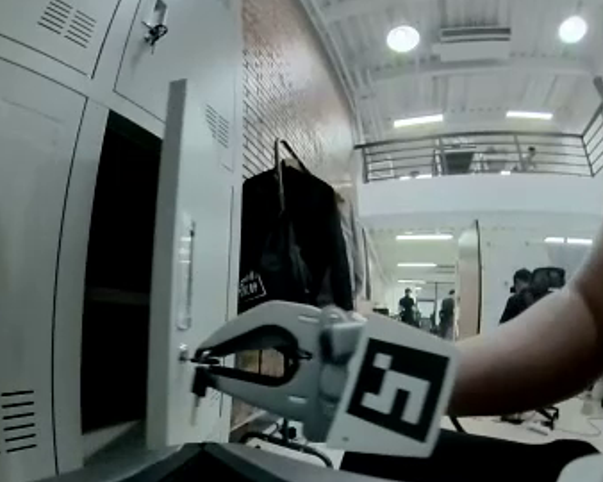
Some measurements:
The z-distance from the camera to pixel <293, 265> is 34.4 inches.
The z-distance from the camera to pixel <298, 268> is 34.5 inches.
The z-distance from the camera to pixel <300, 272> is 34.6 inches.
